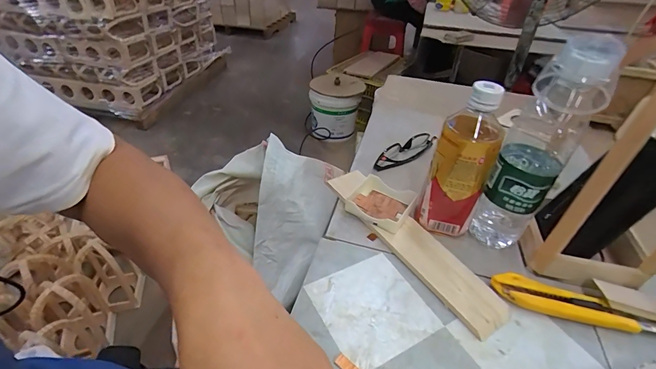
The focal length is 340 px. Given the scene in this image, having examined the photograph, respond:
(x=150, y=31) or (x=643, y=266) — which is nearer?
(x=643, y=266)

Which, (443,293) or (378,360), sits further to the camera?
(443,293)

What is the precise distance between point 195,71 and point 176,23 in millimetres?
395

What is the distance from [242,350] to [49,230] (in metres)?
1.134

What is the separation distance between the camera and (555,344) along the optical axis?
1.058 ft

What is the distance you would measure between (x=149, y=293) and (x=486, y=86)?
114.5 centimetres

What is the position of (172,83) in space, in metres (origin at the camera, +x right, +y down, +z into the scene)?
(-1.001, -0.653, 2.166)

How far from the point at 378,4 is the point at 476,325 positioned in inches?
99.26

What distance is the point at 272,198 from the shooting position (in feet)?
2.104

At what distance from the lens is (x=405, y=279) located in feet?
1.232

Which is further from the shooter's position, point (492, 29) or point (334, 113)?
point (334, 113)

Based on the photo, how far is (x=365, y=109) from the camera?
198.9cm

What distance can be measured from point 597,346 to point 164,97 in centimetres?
227.5

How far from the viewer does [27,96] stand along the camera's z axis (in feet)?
0.876

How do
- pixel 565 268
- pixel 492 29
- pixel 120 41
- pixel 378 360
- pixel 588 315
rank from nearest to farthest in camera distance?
pixel 378 360
pixel 588 315
pixel 565 268
pixel 492 29
pixel 120 41

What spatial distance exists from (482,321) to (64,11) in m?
2.105

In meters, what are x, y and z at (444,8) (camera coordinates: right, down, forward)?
(0.587, -0.887, 1.691)

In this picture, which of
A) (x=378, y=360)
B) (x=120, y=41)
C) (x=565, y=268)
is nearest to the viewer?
(x=378, y=360)

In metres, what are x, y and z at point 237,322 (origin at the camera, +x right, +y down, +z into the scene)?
(-0.054, 0.083, 0.201)

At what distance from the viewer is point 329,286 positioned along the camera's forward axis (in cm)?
36.1

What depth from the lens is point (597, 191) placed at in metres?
0.324

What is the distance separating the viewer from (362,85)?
192.4 cm

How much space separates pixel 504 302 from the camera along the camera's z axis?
354mm
